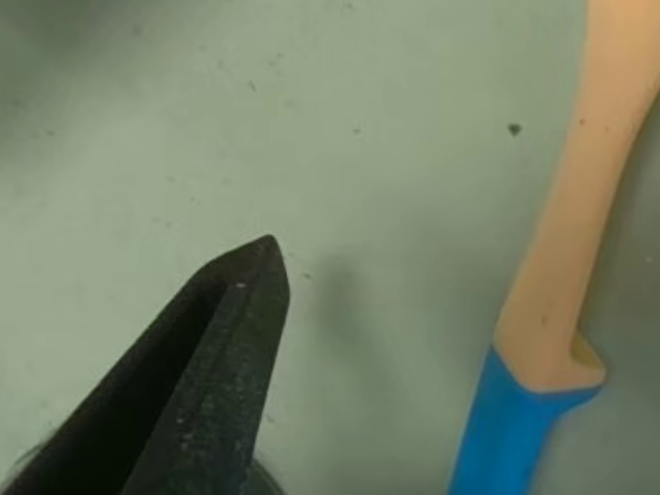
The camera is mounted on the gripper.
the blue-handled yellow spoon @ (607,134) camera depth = 12.3 centimetres
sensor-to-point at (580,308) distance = 13.5 centimetres
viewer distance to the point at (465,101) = 13.6 centimetres
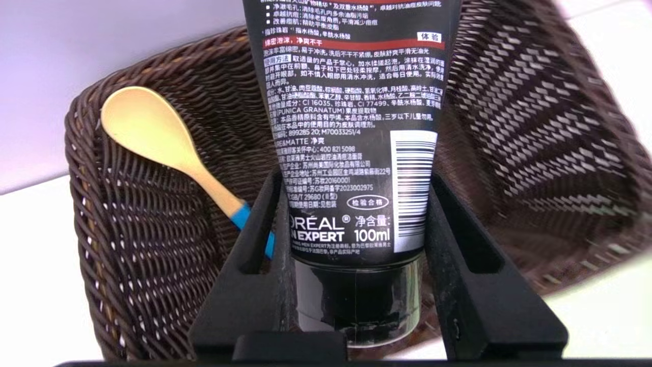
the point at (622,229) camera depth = 17.4 centimetres
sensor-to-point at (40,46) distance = 17.1 centimetres
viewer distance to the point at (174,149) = 20.4 centimetres
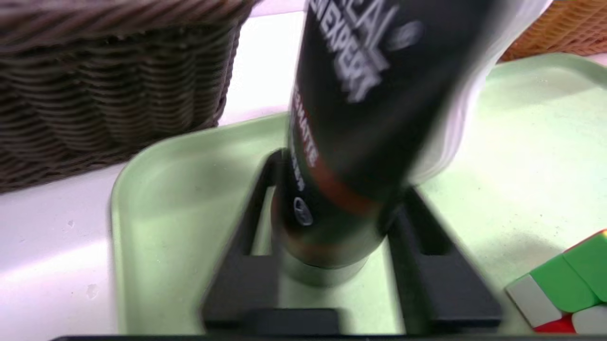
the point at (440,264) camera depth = 7.4 centimetres
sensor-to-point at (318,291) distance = 13.5 centimetres
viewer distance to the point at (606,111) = 23.5 centimetres
